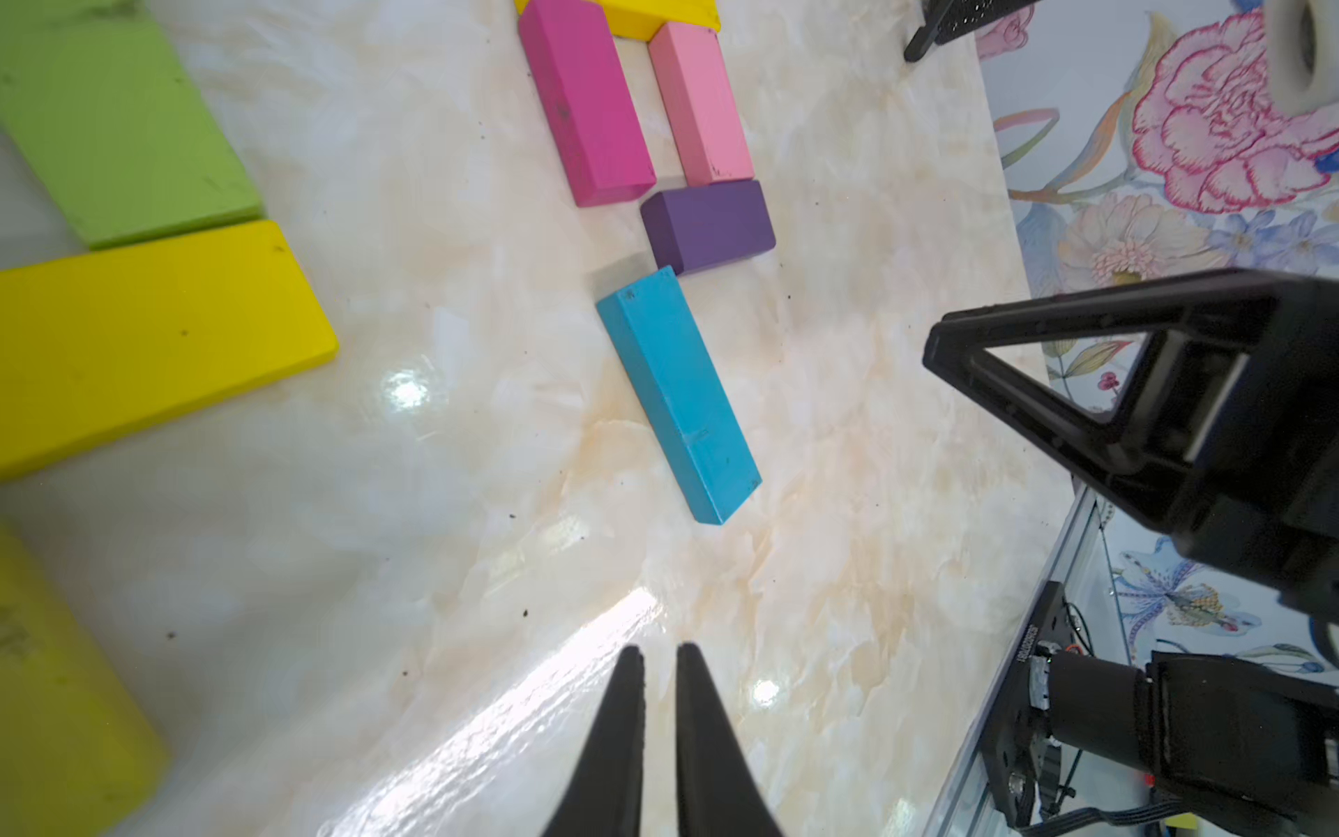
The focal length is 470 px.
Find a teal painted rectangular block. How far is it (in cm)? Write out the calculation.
Location: (644, 312)
Edges: (632, 284), (737, 509)
Size in pixels = sqrt((737 - 632)**2 + (509 - 284)**2) = 248 px
Actual size ~ 8.7 cm
Distance from the camera = focal length * actual size / size in pixels = 470 * 8.7 / 248 = 16.5 cm
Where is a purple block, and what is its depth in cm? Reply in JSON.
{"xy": [708, 224], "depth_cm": 18.6}
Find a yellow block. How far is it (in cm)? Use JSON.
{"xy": [150, 329], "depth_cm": 8.9}
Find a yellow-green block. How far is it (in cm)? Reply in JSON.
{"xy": [164, 184], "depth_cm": 9.3}
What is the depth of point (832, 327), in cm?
25.7
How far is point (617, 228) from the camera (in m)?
0.177
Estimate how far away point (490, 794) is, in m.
0.132
